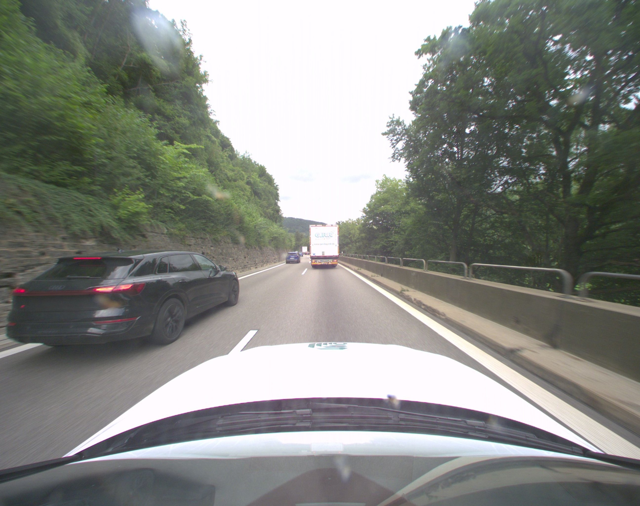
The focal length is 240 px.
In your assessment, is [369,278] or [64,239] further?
[369,278]

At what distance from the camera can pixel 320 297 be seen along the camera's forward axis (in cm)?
822

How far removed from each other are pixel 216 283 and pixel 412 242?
23.1 meters

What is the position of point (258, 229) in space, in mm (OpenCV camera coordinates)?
(-7020, -2278, 25581)

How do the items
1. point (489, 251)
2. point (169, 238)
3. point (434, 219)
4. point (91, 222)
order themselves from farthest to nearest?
point (489, 251) → point (434, 219) → point (169, 238) → point (91, 222)

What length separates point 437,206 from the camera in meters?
17.1

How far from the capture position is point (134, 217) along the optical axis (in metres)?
8.10

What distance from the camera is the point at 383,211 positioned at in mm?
29669

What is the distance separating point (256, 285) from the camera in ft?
36.7

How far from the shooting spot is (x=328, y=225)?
2060 cm

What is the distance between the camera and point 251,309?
21.3ft

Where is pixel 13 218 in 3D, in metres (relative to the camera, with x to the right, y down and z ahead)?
(-6.51, -0.68, 5.02)

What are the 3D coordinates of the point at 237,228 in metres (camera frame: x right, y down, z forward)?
(-6.86, -1.78, 18.84)

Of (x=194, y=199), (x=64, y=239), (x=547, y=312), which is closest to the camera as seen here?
(x=547, y=312)

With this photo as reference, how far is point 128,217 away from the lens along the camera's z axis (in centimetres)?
775

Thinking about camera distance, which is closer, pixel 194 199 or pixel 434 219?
pixel 194 199

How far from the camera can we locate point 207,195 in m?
13.0

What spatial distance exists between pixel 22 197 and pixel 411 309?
9.40m

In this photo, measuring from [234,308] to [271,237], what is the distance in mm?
28650

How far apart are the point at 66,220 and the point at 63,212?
19cm

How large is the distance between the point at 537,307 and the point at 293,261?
2955 centimetres

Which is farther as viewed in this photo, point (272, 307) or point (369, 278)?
point (369, 278)

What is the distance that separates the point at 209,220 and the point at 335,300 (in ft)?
35.0
